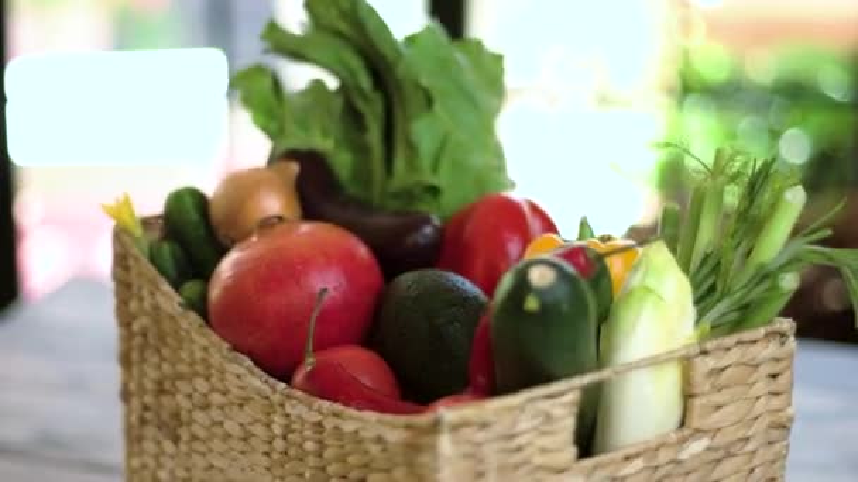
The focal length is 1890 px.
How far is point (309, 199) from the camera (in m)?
1.415
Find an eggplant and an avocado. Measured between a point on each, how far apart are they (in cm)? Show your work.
Eggplant: at (366, 219), depth ≈ 138.5 cm
Avocado: at (428, 330), depth ≈ 119.9 cm
Offset across the image ≈ 8.6 cm
Depth offset = 138.5 - 119.9 = 18.6 cm
Straight-line distance = √(offset across the image² + depth offset²) = √(8.6² + 18.6²) = 20.5 cm
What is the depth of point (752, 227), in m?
1.200
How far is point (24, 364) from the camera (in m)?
1.802
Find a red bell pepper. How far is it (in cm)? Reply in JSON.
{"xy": [491, 237], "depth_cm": 133.3}
